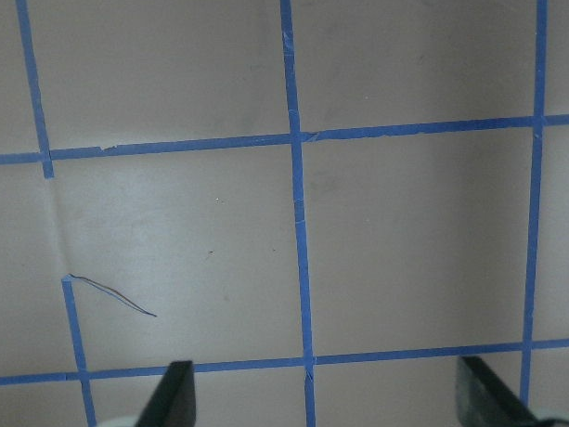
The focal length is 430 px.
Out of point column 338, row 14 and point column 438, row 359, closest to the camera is point column 338, row 14.
